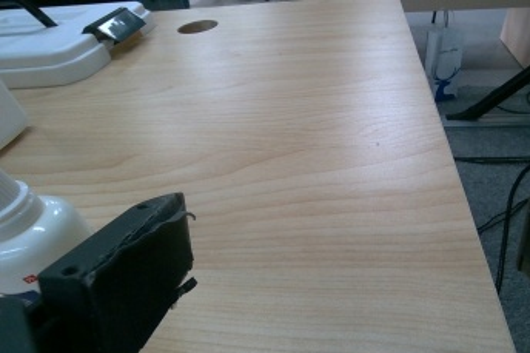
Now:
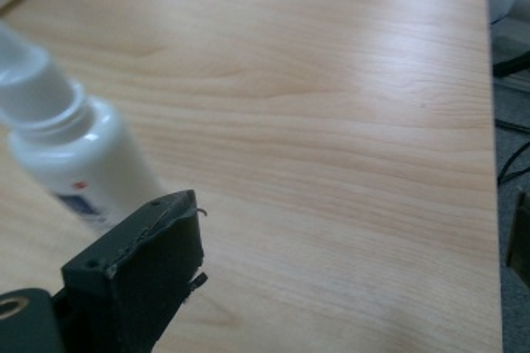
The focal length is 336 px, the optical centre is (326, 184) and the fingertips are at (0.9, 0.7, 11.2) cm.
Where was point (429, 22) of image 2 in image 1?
[370, 77]
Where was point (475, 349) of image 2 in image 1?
out of view
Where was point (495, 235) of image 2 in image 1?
[477, 241]
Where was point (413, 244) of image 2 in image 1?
[394, 270]
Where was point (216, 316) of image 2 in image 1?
out of view
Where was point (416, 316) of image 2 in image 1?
[413, 345]
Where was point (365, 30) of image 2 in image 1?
[316, 97]
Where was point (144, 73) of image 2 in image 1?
[115, 180]
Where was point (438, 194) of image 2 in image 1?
[409, 217]
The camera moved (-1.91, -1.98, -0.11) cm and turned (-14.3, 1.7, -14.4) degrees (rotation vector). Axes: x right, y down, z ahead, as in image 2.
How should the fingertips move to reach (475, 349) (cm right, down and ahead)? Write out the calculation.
In image 1: out of view, so can't triangulate
Depth by eye ≈ 12.4 cm
Right of the camera = (x − centre x) × depth / focal length = (475 − 326) × 12.4 / 336 = 5.5 cm
Down from the camera = (y − centre y) × depth / focal length = (349 − 184) × 12.4 / 336 = 6.1 cm
From the fingertips = (right, down, depth) − fingertips = (5.5, 6.1, 12.4) − (0.9, 0.7, 11.2) = (4.6, 5.4, 1.2) cm
Between the fingers? no
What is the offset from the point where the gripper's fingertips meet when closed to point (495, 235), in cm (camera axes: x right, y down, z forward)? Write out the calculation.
In image 1: (477, 241)
Lens distortion: small
With the camera's turn undone = (477, 241) rotated by (14.3, -1.7, 14.4) degrees = (454, 190)
Shift in y = 190 − 235 = -45 px
Pixels from centre = 190 − 184 = 6 px
Depth = (focal length × move down − pixels from centre × move ahead) / shift = (336 × (-1.98) − 6 × (-0.11)) / (-45) = (-665.28 − (-0.66)) / (-45) = -664.62 / (-45) = 14.8 cm
Right of the camera = (x − centre x) × depth / focal length = (495 − 326) × 14.8 / 336 = 7.4 cm
Down from the camera = (y − centre y) × depth / focal length = (235 − 184) × 14.8 / 336 = 2.2 cm
From the fingertips = (right, down, depth) − fingertips = (7.4, 2.2, 14.8) − (0.9, 0.7, 11.2) = (6.5, 1.5, 3.6) cm
Between the fingers? no
